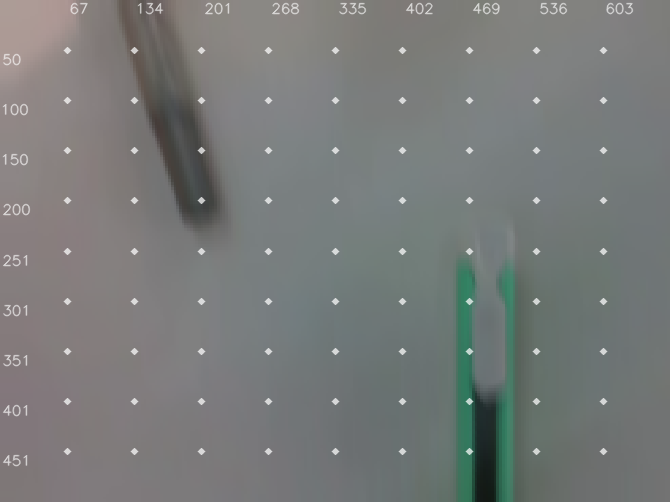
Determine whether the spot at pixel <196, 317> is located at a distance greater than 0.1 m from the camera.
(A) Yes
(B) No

A

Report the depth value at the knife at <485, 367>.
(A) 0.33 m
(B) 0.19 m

B

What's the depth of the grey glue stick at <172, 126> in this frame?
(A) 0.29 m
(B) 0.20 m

B

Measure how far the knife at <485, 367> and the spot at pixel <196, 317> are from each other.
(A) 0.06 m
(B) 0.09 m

B

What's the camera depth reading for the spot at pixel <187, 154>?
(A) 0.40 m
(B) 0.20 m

B

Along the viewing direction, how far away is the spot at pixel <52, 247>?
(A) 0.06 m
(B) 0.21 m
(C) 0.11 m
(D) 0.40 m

B

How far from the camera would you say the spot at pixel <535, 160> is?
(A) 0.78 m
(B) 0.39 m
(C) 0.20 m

C

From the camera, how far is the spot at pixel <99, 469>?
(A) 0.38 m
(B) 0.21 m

B

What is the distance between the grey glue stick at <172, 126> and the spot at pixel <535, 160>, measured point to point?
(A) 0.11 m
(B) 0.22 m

A

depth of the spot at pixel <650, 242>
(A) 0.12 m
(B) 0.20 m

B

